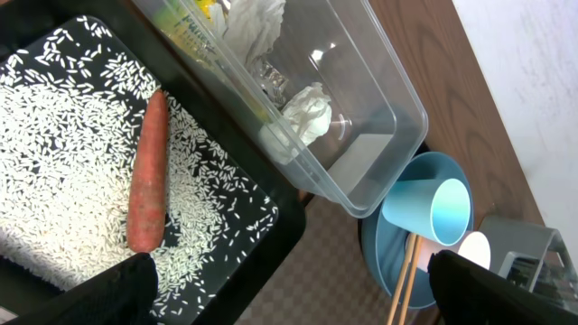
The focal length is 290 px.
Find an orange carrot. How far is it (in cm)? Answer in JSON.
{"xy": [147, 207], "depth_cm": 22.6}
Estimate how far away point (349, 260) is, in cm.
37.2
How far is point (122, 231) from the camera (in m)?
0.240
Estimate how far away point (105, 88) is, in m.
0.230
